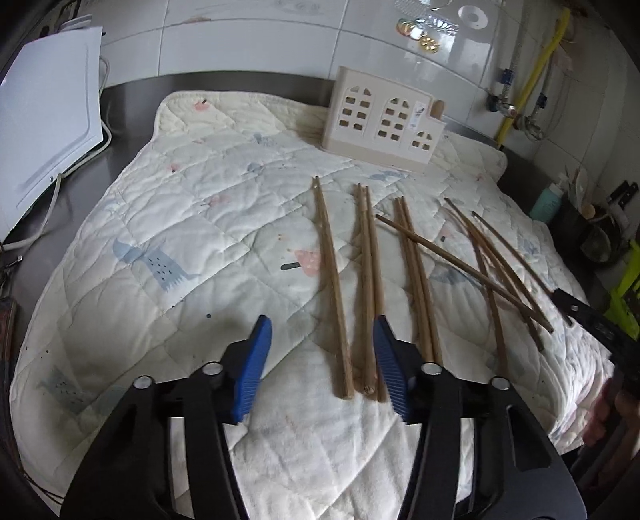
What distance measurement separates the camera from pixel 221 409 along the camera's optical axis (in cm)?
6.0

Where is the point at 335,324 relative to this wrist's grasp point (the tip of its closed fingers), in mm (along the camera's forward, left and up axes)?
(21, -8, -7)

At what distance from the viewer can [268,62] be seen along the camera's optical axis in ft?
1.07

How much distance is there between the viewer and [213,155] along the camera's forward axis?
0.29m

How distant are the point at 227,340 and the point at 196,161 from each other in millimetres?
249

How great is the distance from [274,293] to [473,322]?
163mm

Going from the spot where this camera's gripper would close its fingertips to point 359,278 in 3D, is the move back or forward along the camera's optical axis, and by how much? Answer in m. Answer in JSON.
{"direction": "forward", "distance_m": 0.054}

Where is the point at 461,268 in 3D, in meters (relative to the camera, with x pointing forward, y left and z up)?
(0.221, -0.139, -0.010)

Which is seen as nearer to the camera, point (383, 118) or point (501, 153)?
point (383, 118)

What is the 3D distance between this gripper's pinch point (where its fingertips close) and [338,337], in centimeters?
2.1

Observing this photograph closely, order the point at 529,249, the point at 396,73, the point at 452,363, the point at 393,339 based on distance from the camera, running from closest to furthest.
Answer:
the point at 393,339 → the point at 452,363 → the point at 529,249 → the point at 396,73

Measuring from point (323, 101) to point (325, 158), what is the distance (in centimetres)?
13.6

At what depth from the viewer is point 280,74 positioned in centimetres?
33.5

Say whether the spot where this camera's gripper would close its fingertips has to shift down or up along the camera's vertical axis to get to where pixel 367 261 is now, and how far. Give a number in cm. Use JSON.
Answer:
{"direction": "up", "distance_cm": 3.3}

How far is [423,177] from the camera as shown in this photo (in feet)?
1.25

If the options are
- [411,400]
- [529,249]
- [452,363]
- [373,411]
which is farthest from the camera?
[529,249]

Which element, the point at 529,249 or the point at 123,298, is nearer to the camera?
the point at 123,298

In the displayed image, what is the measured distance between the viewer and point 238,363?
0.260 ft

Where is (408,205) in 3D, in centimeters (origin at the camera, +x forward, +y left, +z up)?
(29.2, -10.8, 6.7)

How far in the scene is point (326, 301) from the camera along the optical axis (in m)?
0.16

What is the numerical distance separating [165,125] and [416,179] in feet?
1.47

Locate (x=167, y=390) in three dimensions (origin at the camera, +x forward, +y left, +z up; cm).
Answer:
(6.4, 5.4, -4.6)

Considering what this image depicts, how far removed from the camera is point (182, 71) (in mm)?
299

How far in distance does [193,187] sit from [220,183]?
1.22 inches

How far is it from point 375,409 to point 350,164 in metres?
0.32

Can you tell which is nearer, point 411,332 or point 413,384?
point 413,384

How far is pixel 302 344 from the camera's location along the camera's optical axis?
0.14m
